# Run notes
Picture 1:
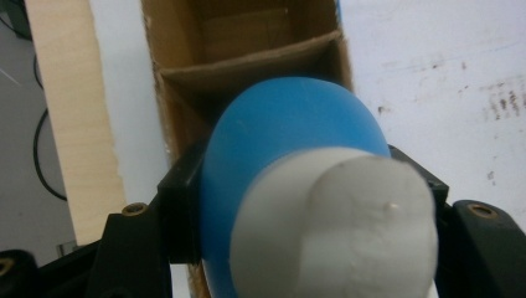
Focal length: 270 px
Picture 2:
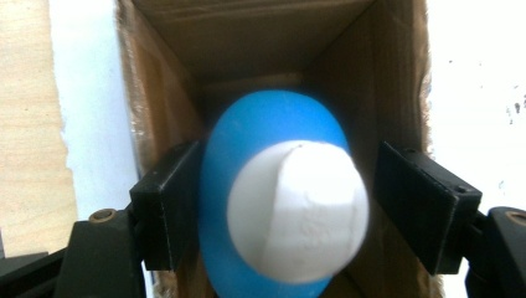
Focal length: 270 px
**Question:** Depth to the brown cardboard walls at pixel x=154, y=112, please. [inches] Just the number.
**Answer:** 3.8

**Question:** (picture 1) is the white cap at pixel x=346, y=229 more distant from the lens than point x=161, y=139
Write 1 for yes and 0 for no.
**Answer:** 0

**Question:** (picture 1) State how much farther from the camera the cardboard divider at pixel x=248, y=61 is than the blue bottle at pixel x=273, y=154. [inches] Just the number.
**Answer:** 2.7

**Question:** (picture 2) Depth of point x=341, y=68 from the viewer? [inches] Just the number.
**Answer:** 6.0

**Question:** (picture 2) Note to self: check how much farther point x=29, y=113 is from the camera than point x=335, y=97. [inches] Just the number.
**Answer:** 3.1

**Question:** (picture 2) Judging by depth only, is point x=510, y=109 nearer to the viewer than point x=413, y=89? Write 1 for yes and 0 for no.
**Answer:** 0

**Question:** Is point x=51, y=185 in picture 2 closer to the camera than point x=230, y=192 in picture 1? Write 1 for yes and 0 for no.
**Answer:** 0

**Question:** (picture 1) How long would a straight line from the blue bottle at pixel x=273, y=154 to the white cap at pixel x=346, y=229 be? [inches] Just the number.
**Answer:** 1.1

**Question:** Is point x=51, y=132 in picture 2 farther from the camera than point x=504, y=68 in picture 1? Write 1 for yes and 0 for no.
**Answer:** 0

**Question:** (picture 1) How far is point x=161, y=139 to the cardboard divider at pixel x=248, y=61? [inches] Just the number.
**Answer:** 8.2

